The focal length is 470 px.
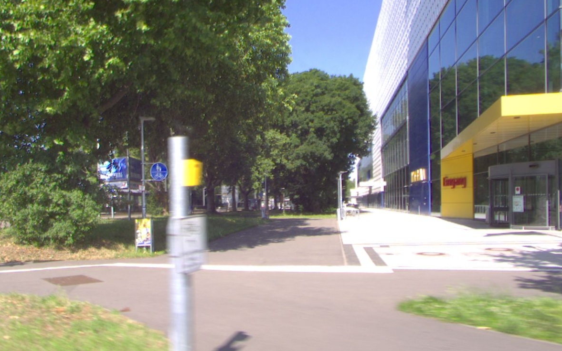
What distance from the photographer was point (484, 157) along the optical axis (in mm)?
58219

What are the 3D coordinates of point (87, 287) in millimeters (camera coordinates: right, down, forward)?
(-3464, 1929, 7992)

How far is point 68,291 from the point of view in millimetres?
7590

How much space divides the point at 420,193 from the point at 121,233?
1363 inches

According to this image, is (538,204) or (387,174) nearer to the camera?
(538,204)

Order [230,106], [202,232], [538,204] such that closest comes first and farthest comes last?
[202,232]
[538,204]
[230,106]

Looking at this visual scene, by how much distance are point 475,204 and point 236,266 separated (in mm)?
25853

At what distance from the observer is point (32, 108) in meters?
13.2

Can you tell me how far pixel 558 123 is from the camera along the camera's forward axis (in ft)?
70.0

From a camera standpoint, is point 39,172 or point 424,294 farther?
point 39,172

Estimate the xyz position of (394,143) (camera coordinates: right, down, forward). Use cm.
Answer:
(1536, -408, 6719)

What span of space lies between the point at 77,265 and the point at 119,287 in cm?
385

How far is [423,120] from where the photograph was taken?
4549 centimetres

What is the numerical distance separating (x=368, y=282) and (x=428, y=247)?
7.45 m

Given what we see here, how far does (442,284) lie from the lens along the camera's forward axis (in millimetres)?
9255

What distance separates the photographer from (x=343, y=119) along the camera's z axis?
55.2m

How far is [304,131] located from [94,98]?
162 ft

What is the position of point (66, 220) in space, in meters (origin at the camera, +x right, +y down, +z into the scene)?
(-6.74, 1.34, 14.02)

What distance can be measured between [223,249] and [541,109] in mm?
12851

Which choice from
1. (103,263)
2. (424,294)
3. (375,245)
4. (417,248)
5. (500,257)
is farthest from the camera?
(375,245)

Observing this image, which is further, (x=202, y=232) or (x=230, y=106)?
(x=230, y=106)

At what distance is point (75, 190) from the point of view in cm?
1451

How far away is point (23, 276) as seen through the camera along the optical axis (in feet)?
30.0
